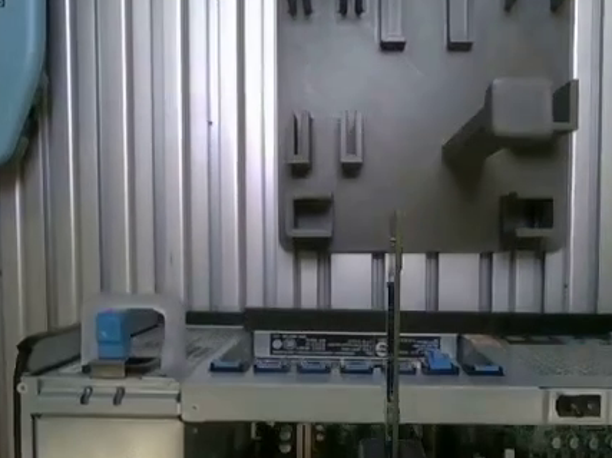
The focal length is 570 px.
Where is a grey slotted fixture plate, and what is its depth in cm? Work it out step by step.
Pixel: (381, 82)
Edges: (278, 94), (576, 94)
Size in the image = 576 - 278 = 298 px
True size ~ 20.0 cm
Distance from the camera = focal length * true size / size in the image = 570 * 20.0 / 298 = 38.3 cm
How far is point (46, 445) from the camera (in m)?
0.24
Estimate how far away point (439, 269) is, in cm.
41.3
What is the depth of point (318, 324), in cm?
39.7
